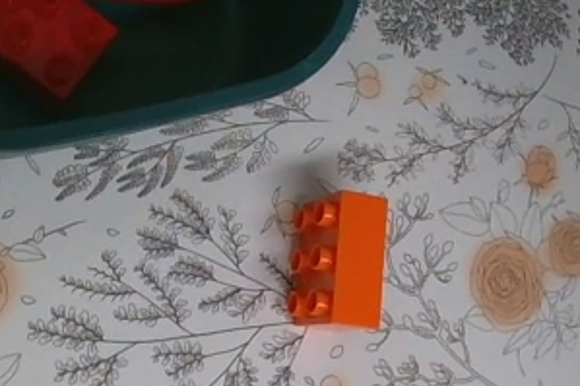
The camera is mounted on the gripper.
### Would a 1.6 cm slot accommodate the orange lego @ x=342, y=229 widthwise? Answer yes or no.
No.

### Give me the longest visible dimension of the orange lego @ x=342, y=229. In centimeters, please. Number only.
4.6

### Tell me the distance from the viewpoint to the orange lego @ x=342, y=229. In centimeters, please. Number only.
26.5

